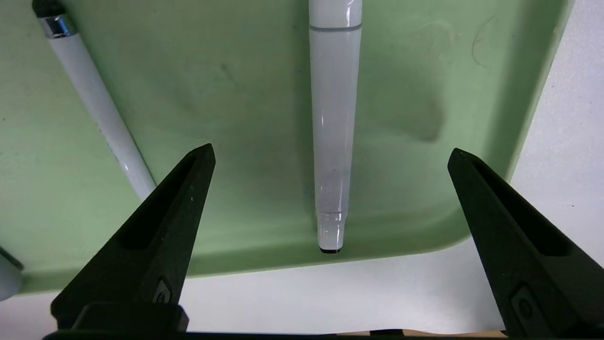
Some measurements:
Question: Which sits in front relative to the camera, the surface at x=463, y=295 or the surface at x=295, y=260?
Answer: surface at x=295, y=260

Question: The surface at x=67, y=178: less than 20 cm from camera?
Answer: Yes

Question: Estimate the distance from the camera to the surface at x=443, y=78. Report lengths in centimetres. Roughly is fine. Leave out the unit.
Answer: 13

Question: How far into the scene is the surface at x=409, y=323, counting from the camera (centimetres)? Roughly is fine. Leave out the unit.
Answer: 26

